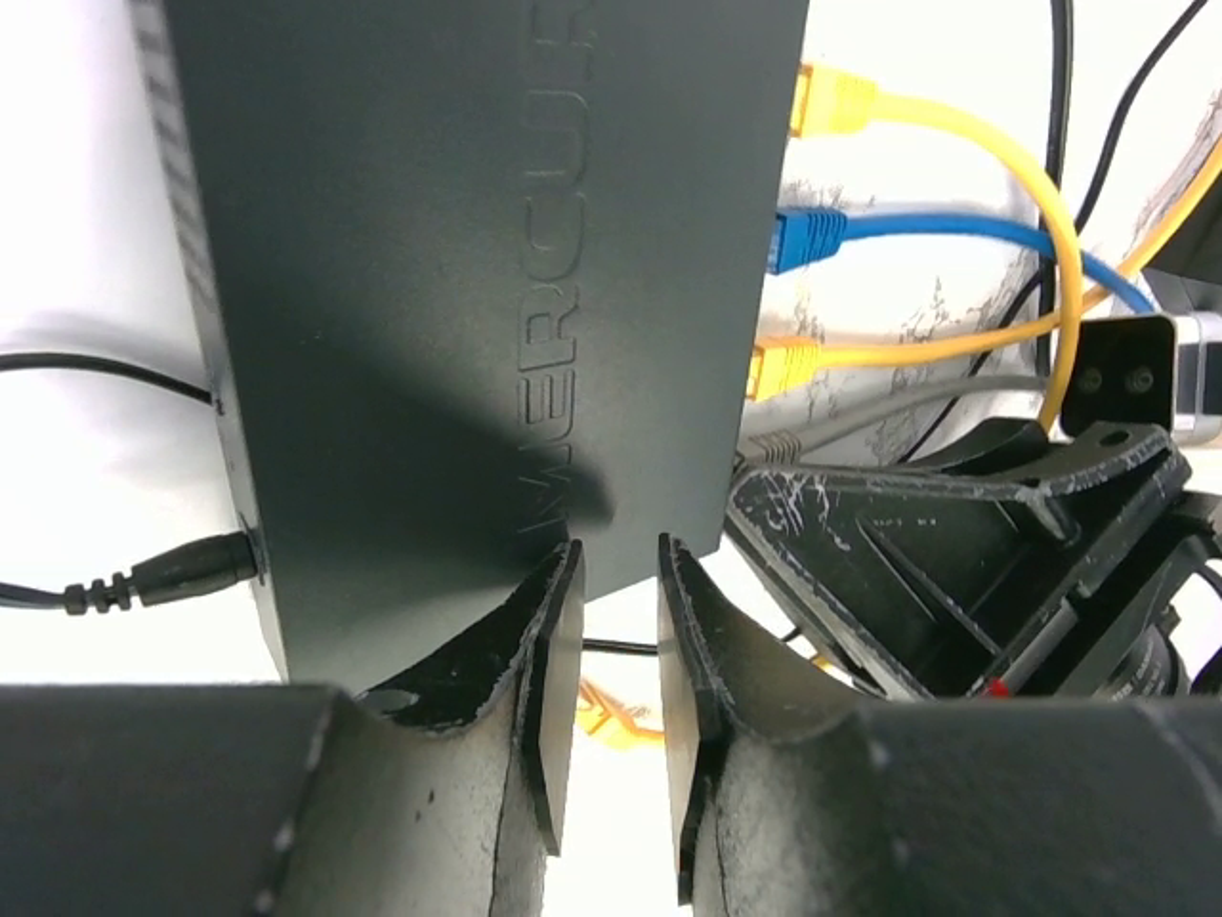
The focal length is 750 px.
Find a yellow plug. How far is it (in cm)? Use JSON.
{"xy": [783, 362], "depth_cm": 18.0}
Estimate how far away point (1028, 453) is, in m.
0.231
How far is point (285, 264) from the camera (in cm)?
9.6
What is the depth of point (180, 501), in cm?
13.2
